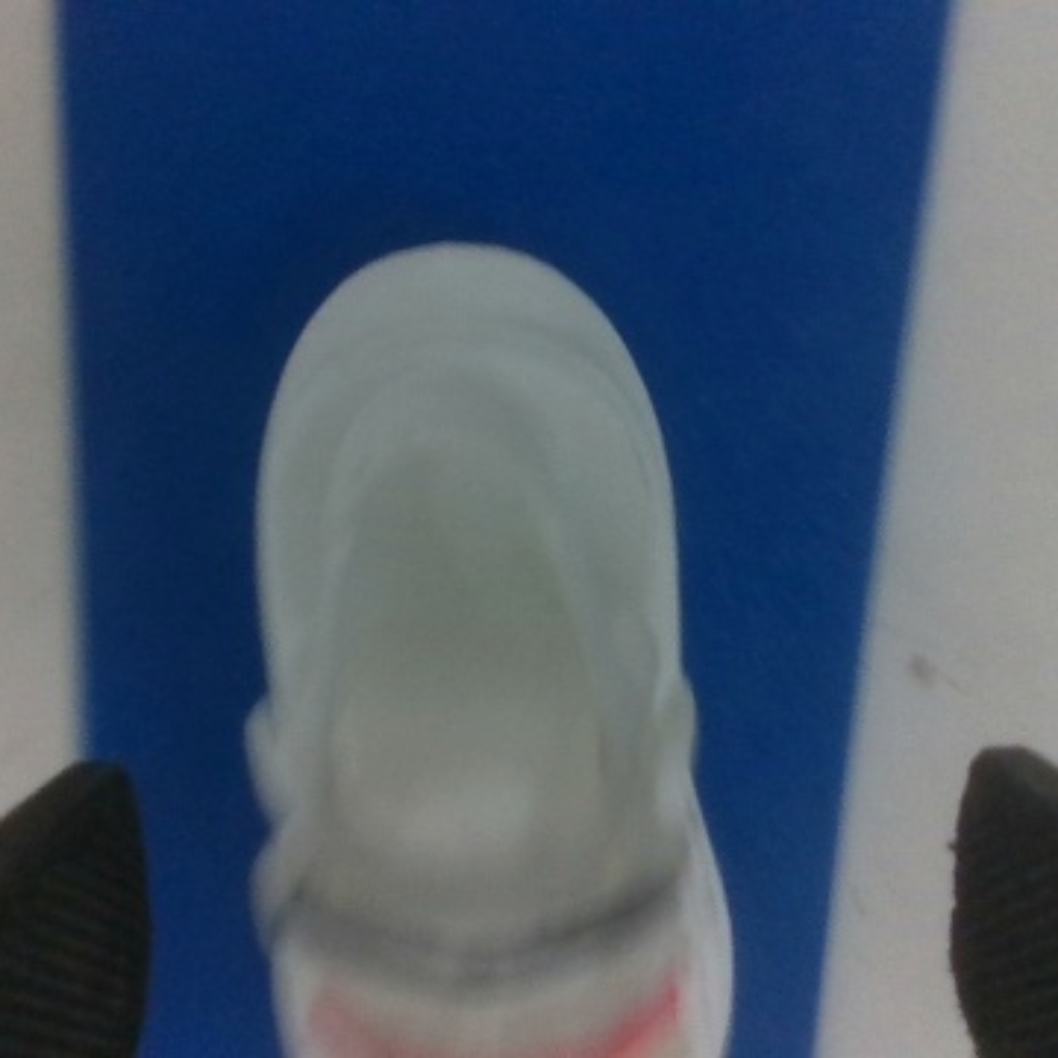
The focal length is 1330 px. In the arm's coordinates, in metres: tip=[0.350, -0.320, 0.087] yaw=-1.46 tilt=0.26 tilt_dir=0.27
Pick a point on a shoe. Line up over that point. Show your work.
Shoe: at (474, 677)
Spot straight below the gripper: (557, 729)
Error right in the image ~ -0.010 m
Error up in the image ~ 0.007 m
Image right, in the arm's axes = (cos(yaw), sin(yaw)) = (cos(-1.46), sin(-1.46)) = (0.111, -0.994)
Image up, in the arm's axes = (-sin(yaw), cos(yaw)) = (0.994, 0.111)
Move = error right * image right + error up * image up = -0.010 * (0.111, -0.994) + 0.007 * (0.994, 0.111) = (0.006, 0.011) m
New position = tip + move = (0.350, -0.320) + (0.006, 0.011) = (0.356, -0.309) m
Distance to move = sqrt(0.006**2 + 0.011**2) = 0.013 m
Already lined up (within 0.02 m)? 0.013 < 0.02, so yes
